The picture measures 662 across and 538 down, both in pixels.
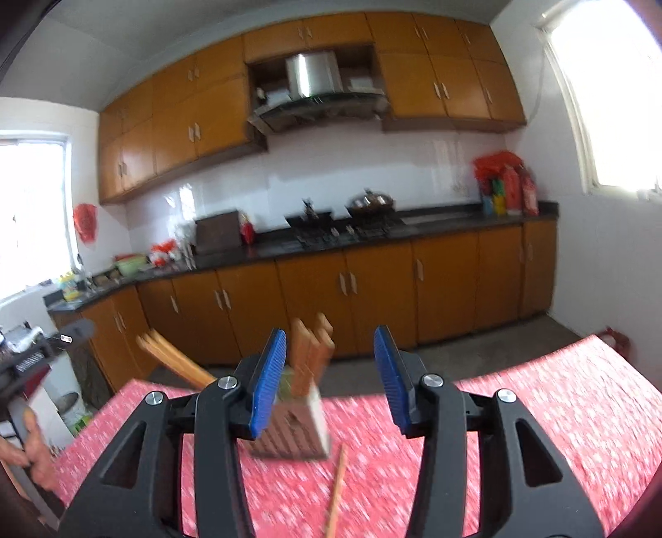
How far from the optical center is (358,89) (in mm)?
1247

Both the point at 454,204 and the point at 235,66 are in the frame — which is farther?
the point at 454,204

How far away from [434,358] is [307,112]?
1.715m

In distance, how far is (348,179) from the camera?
71.23 inches

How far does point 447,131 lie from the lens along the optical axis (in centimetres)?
166.8

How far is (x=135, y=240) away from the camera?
2.008m

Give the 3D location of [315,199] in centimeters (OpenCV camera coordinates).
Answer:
(-11.2, -51.6, 185.3)

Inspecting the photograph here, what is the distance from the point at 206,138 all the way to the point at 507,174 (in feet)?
6.853

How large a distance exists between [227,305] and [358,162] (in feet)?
4.423

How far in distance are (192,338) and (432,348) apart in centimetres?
162.7

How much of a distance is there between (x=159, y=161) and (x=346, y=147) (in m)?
1.423

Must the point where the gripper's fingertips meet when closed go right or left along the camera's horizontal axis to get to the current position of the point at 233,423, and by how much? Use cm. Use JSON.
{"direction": "left", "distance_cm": 3.0}

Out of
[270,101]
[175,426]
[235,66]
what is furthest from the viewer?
[270,101]

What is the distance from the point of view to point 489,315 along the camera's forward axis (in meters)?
1.435

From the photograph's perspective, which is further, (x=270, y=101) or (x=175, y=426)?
(x=270, y=101)

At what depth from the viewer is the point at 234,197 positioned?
1.875m

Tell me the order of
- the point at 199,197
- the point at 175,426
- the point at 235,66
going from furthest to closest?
the point at 199,197 > the point at 235,66 > the point at 175,426

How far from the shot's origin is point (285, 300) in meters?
1.450

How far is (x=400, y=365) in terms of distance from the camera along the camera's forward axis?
0.282 feet

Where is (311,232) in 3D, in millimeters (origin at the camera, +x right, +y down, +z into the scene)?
(-121, -231, 1598)

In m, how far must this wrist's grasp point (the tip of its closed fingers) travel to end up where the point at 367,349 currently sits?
1.487

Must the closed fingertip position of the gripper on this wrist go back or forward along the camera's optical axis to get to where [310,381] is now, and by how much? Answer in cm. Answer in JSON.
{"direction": "forward", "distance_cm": 11.8}

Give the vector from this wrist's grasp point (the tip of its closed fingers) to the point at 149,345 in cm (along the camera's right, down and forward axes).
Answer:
(-18.6, 4.1, 7.5)

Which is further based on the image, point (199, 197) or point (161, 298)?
point (199, 197)

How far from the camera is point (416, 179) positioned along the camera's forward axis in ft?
5.850

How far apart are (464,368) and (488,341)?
32.9cm

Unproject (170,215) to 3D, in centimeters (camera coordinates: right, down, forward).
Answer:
(-143.4, -47.7, 193.6)
